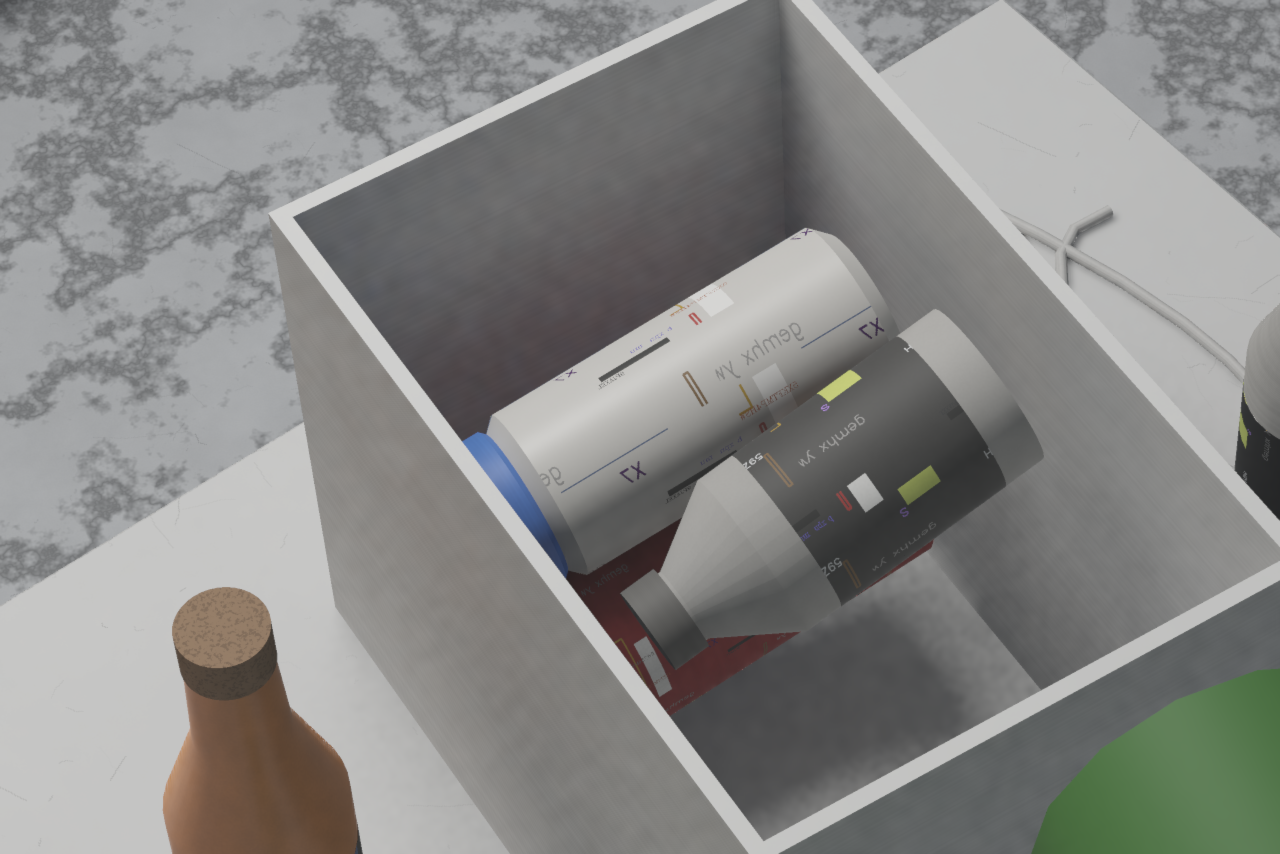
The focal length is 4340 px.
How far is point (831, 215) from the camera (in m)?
1.526
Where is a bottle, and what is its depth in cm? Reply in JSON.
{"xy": [837, 493], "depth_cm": 134.8}
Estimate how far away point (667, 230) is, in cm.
153.5
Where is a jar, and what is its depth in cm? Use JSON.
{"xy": [679, 399], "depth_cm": 141.6}
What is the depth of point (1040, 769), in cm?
131.1
